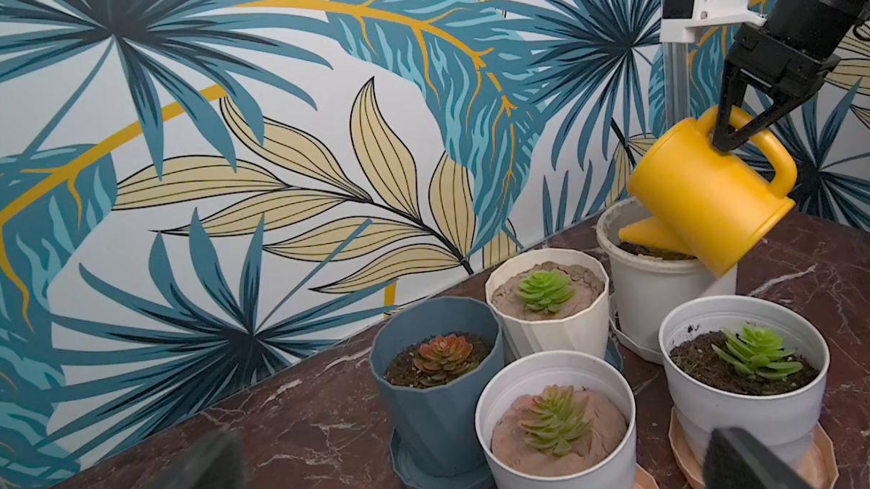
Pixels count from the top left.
- How far is the watering can displaced sideways from the gripper fingers? Round it. Tell me briefly.
- 9 inches to the right, more or less.
- What forward distance along the gripper's axis separates the fingertips from the blue-grey pot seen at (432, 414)? Round it. Tell me briefly.
- 9 inches or so.
- The watering can — how far ahead of the fingertips along the approach axis? Round it. Tell me briefly.
- Approximately 13 inches.
